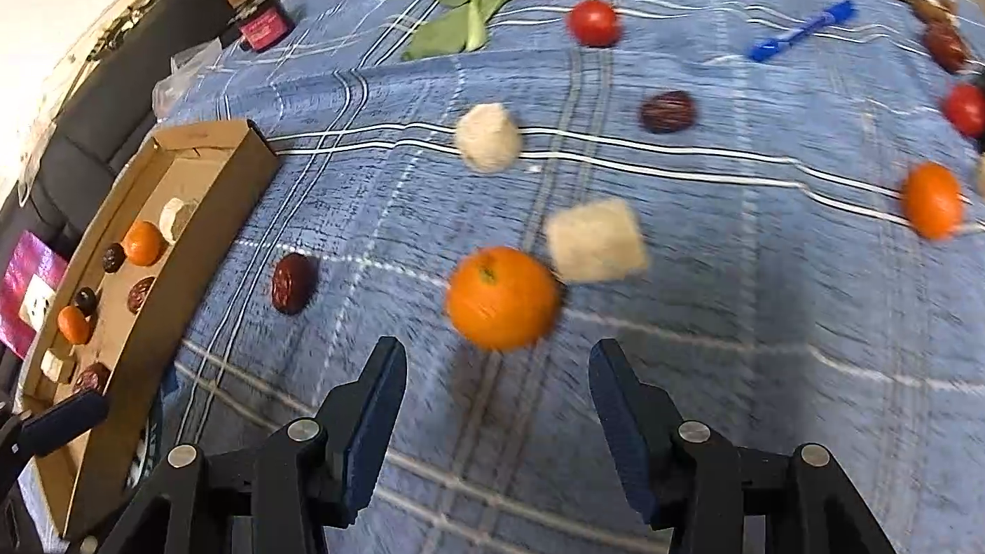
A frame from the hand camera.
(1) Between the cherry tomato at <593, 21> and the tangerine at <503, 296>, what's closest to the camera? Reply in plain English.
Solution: Closer: the tangerine
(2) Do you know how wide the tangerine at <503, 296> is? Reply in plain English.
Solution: Around 0.037 m across.
